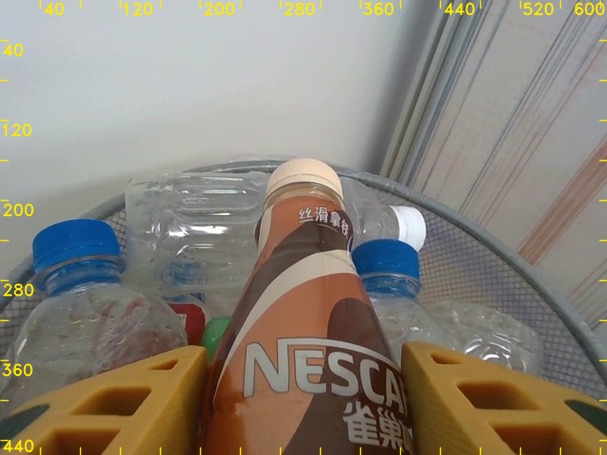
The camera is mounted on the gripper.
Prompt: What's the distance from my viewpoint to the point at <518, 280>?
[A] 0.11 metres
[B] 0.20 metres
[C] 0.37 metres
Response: [B]

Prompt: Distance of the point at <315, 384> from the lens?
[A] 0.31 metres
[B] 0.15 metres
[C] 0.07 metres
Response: [C]

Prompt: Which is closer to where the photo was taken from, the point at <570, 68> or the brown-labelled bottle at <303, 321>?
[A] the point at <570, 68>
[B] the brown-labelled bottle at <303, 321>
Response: [B]

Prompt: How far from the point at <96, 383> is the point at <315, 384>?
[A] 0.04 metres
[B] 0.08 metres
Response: [A]

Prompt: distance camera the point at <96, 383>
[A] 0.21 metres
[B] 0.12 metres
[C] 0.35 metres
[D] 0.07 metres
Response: [D]

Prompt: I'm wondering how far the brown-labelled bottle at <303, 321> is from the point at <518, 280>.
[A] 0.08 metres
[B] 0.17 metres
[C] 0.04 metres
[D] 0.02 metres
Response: [B]

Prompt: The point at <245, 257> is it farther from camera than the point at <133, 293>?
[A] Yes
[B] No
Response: [A]

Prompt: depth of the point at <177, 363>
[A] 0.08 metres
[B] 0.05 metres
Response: [A]

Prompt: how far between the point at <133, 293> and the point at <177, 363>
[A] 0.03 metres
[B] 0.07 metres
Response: [B]

